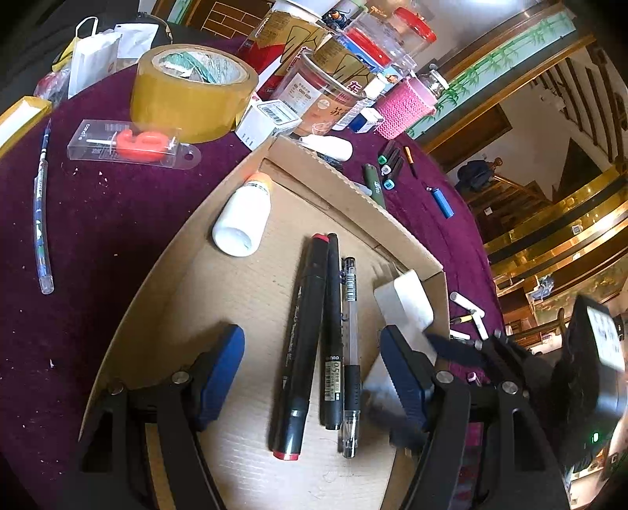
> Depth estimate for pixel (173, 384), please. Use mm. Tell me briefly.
67 millimeters, roughly.
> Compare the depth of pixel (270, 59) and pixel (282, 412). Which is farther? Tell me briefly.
Pixel (270, 59).
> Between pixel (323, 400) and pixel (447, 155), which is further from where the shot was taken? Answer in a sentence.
Pixel (447, 155) is deeper.
